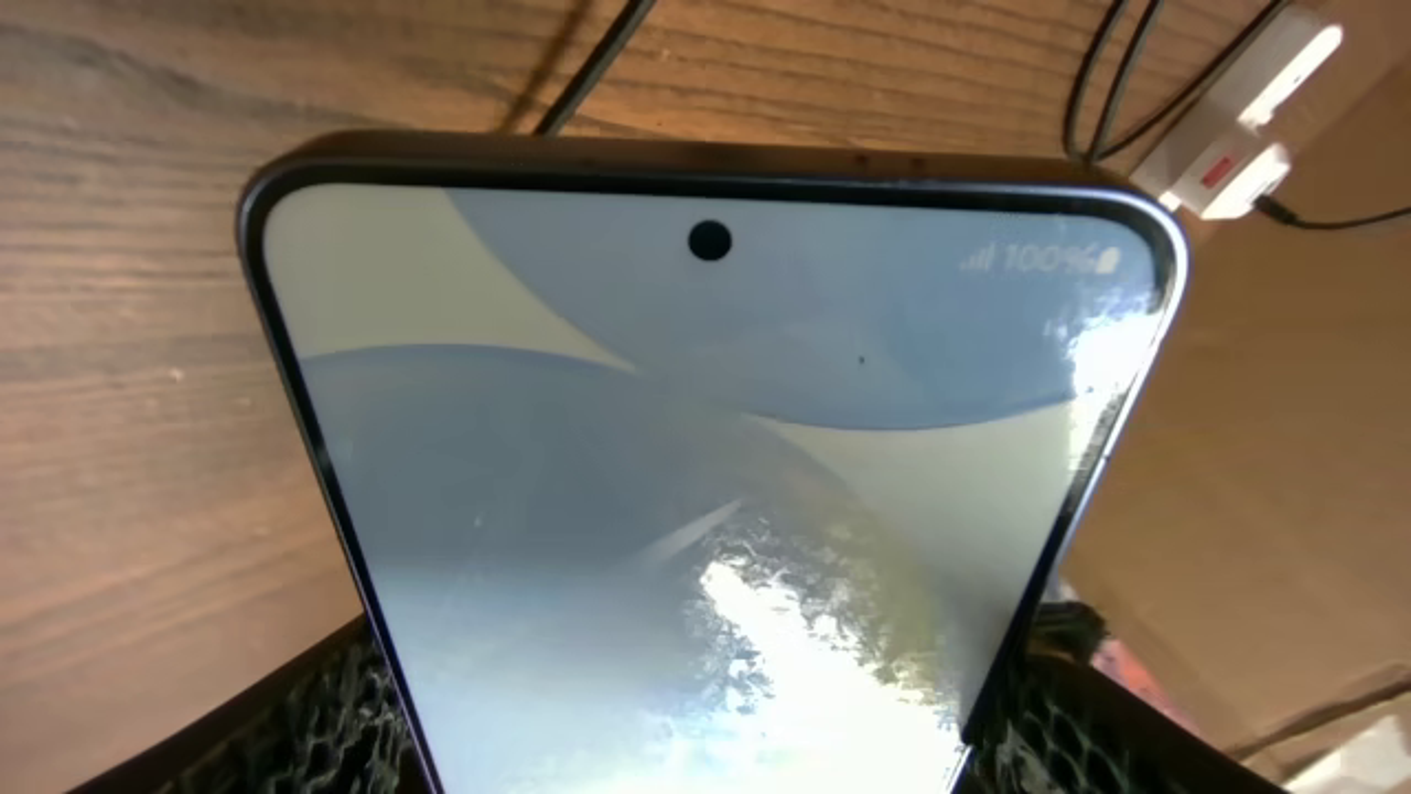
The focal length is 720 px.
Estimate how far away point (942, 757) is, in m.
0.094
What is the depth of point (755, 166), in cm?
5.6
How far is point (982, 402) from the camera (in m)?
0.066
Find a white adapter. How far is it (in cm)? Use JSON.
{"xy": [1213, 166], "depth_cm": 40.9}
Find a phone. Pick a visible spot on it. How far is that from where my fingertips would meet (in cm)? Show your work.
Where the fingertips would meet: at (700, 652), depth: about 9.5 cm
Phone: at (713, 384), depth: about 6.5 cm
Forward = object depth - fingertip depth = 6.5 - 9.5 = -3.0 cm
Right of the fingertips: about 0.1 cm
Down from the fingertips: about -3.5 cm
Total distance = sqrt(forward^2 + right^2 + down^2) = sqrt((-3.0)^2 + 0.1^2 + (-3.5)^2) = 4.6 cm
